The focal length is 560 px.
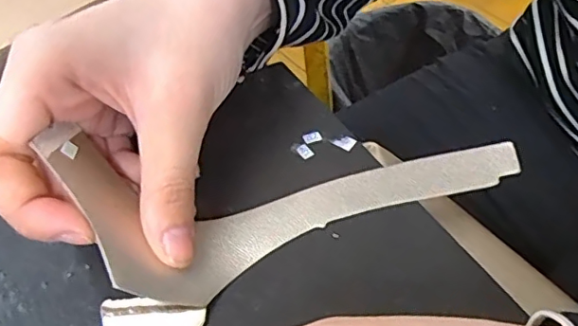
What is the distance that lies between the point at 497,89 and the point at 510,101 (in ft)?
0.05

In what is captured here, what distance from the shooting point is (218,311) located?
191 millimetres

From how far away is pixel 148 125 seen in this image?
189 mm

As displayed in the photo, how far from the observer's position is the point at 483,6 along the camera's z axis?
180.7 cm

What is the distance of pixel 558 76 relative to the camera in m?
0.39

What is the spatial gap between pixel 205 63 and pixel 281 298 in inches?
3.38

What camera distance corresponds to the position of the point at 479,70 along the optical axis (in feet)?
1.50

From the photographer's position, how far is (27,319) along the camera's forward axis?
0.19 metres

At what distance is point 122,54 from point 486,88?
326mm

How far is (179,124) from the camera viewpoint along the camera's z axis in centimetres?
18.9

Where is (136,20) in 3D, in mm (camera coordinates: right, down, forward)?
(-53, -50, 195)

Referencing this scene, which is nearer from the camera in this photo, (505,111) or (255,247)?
(255,247)

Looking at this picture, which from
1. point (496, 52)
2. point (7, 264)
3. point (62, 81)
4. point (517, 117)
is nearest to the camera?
point (62, 81)

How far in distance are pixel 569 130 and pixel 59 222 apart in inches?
13.23

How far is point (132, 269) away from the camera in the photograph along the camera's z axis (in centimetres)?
18.7

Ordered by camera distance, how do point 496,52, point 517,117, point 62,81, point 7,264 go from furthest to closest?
point 496,52 > point 517,117 > point 7,264 > point 62,81

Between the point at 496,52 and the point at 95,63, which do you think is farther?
the point at 496,52

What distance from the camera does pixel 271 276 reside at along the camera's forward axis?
0.20 meters

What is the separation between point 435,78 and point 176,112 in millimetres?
328

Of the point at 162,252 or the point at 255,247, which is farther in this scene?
the point at 255,247

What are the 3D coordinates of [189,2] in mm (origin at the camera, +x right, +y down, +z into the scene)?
(-36, -59, 207)

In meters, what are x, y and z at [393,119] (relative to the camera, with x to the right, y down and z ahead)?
(0.085, -0.035, 0.456)

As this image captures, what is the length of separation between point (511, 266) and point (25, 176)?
18.4 cm
